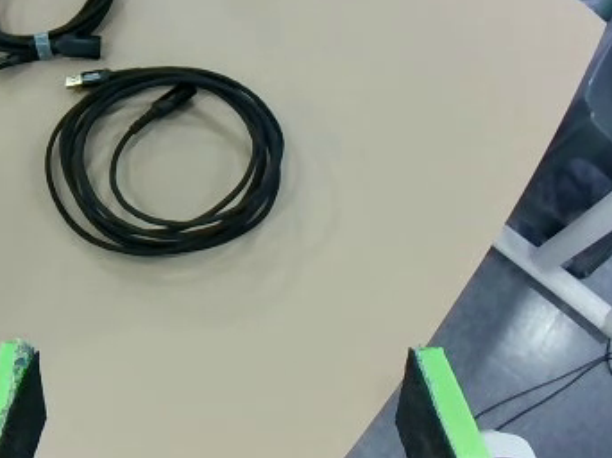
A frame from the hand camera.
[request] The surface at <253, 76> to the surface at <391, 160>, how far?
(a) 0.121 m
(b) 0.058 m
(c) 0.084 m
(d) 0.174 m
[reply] (a)
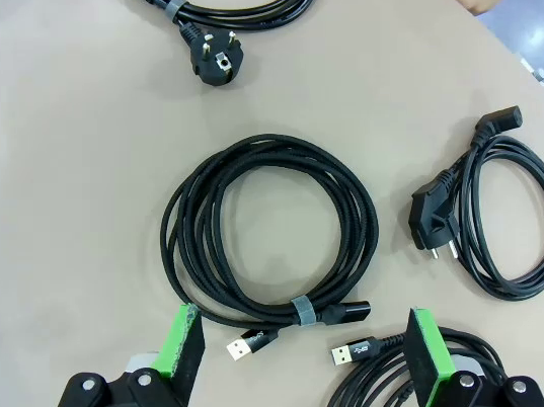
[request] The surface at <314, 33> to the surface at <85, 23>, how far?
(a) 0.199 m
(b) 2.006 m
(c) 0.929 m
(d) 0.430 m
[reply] (a)
